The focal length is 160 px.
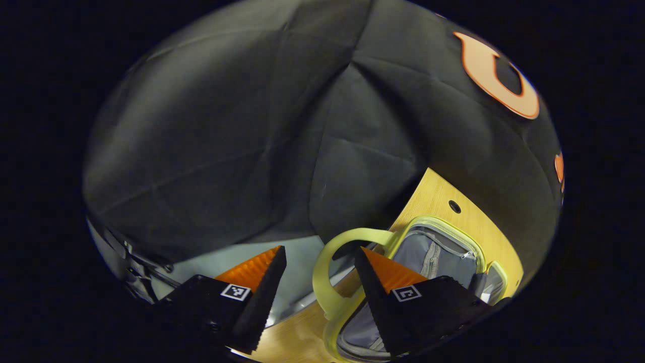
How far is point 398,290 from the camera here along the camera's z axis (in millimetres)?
63

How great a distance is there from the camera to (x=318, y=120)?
55.2 centimetres

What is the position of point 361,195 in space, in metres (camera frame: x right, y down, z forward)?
(0.166, 0.050, 0.677)

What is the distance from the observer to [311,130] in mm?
567

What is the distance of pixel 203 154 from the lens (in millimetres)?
375

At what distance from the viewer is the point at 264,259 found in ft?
0.363

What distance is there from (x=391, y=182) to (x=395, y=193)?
0.215 feet

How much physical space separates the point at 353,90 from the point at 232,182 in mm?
562

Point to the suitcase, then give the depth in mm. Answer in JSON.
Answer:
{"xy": [443, 224], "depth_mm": 239}

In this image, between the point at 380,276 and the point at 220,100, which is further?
the point at 220,100

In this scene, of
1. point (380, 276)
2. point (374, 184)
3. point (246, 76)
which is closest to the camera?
point (380, 276)

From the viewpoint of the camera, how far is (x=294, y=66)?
0.351 meters

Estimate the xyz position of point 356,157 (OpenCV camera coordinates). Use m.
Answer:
(0.131, -0.126, 0.609)

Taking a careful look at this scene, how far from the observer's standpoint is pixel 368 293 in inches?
3.34

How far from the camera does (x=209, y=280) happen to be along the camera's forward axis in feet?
0.199

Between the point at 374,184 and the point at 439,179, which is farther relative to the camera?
the point at 374,184

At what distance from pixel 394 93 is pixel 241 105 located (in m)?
0.480

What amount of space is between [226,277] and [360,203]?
664 mm
